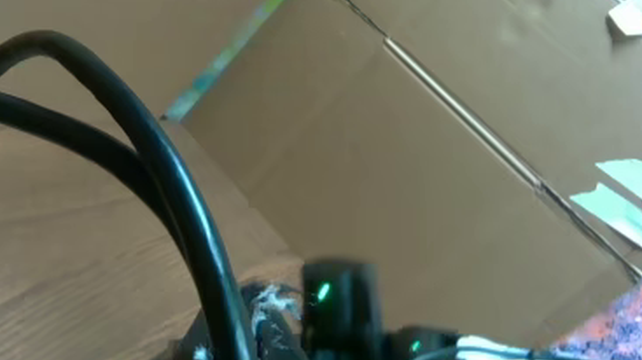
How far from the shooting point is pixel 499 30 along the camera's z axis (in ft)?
3.402

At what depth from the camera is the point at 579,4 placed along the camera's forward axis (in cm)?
99.5

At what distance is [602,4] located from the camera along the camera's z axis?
984 millimetres

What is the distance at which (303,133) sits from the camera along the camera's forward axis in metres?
1.174

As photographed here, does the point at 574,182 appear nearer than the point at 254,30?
Yes

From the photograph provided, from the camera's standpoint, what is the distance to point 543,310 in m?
1.082

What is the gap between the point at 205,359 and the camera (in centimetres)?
7.3

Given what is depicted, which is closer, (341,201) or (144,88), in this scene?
(144,88)

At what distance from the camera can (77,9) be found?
0.721 m

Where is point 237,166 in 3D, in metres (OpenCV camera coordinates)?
(-0.186, -0.030, 1.235)

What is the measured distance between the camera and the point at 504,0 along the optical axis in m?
1.028

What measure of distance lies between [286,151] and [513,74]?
45.7 cm

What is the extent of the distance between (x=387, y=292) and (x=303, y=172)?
290 millimetres

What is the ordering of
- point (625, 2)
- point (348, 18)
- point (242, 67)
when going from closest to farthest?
1. point (625, 2)
2. point (348, 18)
3. point (242, 67)

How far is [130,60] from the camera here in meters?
0.918

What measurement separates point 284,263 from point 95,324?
0.507 m

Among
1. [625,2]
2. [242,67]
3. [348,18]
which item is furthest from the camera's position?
[242,67]

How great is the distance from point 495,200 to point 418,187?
13.6cm

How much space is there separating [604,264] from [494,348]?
59.2 cm

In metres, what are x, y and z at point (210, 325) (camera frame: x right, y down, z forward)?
(-0.016, 0.021, 0.081)

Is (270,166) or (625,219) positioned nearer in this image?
(625,219)

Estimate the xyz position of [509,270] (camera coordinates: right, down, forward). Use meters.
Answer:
(0.335, 0.159, 1.089)

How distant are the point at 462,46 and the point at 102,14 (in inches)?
25.15
